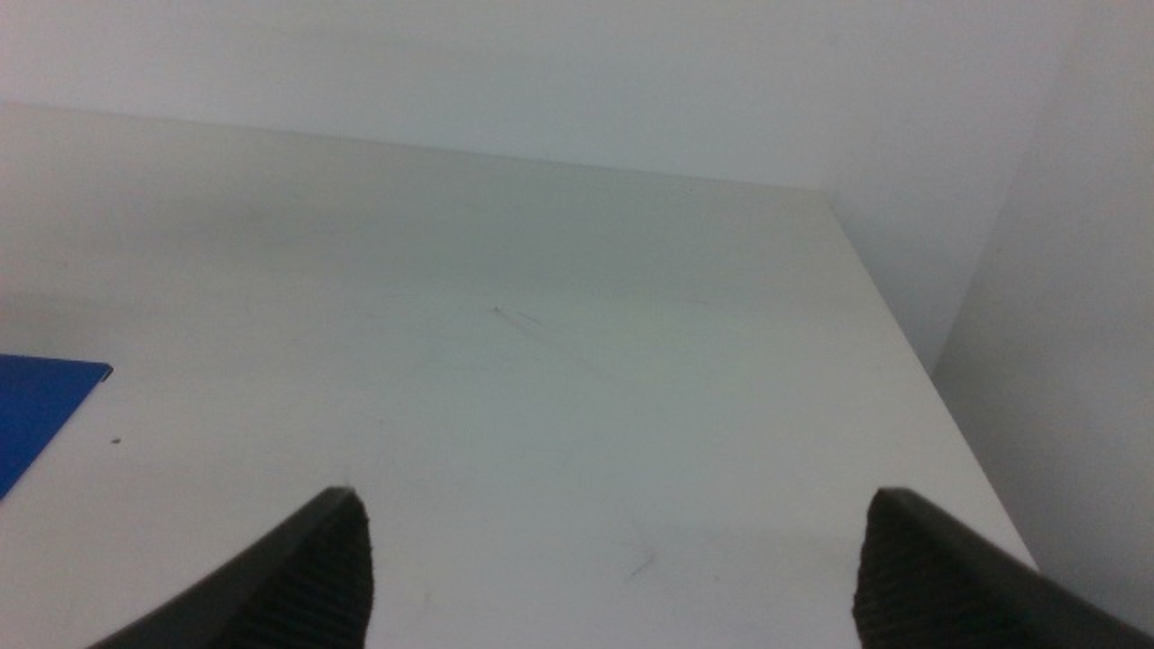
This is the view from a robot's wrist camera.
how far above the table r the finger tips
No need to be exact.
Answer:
156 millimeters
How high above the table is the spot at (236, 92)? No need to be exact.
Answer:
29 millimeters
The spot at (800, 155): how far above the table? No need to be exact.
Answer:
29 millimeters
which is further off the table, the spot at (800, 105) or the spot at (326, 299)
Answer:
the spot at (800, 105)
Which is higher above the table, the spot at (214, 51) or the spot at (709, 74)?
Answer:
the spot at (709, 74)
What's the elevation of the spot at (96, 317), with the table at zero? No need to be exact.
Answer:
0 millimeters
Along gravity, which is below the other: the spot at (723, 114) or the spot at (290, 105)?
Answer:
the spot at (290, 105)
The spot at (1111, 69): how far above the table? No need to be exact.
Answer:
135 millimeters
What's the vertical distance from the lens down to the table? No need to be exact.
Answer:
245 millimeters
